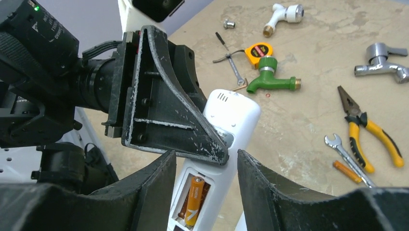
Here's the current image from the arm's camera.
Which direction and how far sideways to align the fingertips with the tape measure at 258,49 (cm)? Right 11.6 cm
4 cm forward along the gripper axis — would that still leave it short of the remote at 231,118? No
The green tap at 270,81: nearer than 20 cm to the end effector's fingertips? No
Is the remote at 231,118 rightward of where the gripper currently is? Yes
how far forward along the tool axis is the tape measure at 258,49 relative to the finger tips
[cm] About 35.8 cm
